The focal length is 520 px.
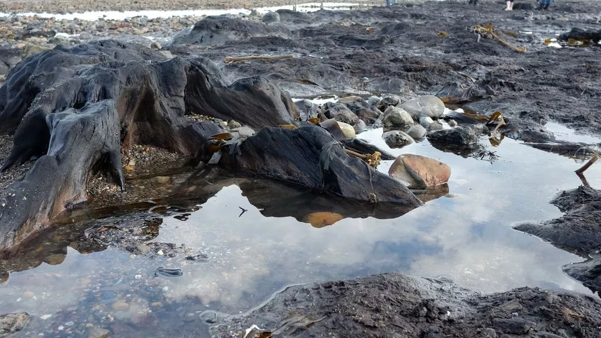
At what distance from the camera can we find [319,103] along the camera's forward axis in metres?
8.01

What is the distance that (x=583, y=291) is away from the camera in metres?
2.89

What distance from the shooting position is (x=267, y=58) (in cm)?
1094

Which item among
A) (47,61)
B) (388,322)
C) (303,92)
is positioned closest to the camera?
(388,322)

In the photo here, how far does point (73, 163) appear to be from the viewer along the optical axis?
375 cm

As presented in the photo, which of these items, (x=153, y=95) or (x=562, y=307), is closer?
(x=562, y=307)

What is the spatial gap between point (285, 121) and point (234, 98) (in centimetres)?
62

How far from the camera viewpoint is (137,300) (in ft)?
8.59

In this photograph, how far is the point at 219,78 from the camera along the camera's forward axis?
6142 millimetres

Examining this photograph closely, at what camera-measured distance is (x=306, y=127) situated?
185 inches

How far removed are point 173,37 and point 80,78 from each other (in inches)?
436

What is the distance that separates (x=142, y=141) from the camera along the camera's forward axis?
4.98m

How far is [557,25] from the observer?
21.9 meters

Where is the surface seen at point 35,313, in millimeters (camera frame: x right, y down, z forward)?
(-1265, 691, 2470)

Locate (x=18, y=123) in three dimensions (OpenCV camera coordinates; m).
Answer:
(-2.75, -0.45, 5.00)

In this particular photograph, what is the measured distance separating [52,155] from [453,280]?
2.80 m

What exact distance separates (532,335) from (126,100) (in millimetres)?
3884

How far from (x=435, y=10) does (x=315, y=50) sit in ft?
52.7

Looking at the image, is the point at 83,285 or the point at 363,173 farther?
the point at 363,173

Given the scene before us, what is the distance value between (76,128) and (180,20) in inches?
734

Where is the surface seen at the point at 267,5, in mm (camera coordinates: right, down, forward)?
(-2691, -13429, 42473)

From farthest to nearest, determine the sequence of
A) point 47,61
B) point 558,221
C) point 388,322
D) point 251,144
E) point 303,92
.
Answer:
point 303,92
point 47,61
point 251,144
point 558,221
point 388,322

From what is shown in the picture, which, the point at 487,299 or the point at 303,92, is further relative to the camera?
the point at 303,92
